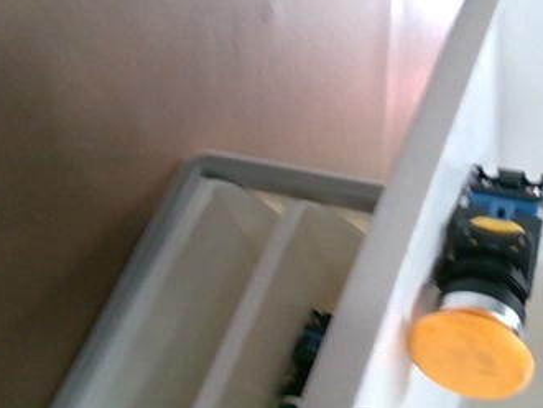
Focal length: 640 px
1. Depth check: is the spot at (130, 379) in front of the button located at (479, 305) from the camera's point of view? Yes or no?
no
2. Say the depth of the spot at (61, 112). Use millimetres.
342 mm
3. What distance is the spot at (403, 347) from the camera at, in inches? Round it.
7 in
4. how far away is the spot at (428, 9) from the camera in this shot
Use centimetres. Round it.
88 cm
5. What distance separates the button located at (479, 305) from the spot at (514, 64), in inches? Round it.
4 in
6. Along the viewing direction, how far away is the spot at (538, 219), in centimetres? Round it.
21 cm
